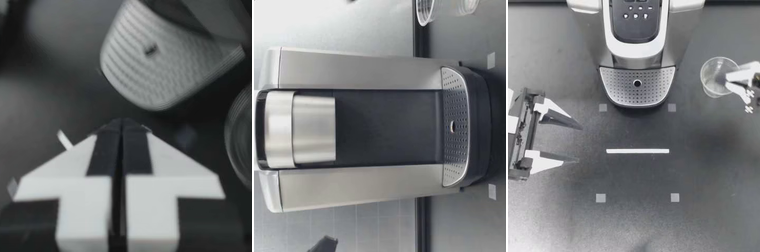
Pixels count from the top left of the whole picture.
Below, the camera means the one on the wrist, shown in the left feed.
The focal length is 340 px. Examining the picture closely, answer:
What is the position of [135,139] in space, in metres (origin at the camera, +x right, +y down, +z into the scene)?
(0.003, 0.004, 0.094)

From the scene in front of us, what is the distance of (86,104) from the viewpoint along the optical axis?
17.21 inches

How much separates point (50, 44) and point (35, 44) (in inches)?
1.82

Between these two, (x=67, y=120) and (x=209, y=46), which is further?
(x=67, y=120)

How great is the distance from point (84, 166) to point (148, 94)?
26.3cm

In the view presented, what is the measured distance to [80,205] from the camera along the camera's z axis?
6.2cm

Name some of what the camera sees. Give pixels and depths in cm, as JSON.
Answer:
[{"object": "tray", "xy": [171, 63], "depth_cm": 33.5}]

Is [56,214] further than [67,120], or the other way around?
[67,120]

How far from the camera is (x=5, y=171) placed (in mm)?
490

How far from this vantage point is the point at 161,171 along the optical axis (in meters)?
0.07

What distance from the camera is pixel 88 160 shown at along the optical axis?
0.08 meters

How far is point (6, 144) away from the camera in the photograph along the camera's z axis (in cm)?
51.6

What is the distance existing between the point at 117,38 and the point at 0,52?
1.143 feet

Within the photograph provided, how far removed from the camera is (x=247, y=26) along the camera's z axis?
255mm

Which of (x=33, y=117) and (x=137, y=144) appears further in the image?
(x=33, y=117)

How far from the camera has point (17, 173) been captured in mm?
471

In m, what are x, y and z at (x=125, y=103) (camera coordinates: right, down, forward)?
(0.000, -0.026, 0.396)

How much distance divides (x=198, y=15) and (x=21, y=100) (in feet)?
1.15
